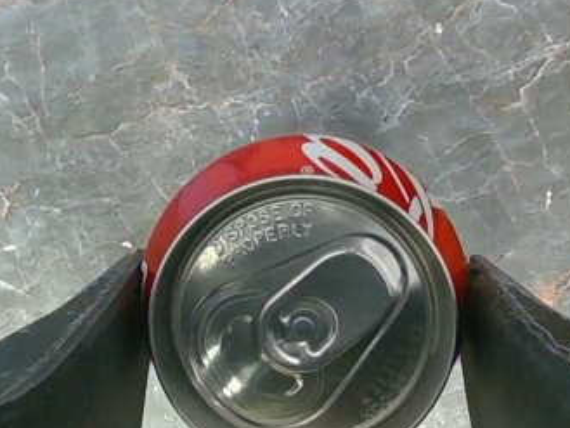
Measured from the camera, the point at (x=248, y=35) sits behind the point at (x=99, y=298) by twelve centimetres.
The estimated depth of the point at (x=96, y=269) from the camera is twenty-four centimetres.
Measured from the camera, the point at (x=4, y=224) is twenty-four centimetres away.
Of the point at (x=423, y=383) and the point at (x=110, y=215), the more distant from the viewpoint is the point at (x=110, y=215).
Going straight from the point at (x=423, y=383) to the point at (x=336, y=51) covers fifteen centimetres.
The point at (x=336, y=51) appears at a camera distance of twenty-four centimetres.
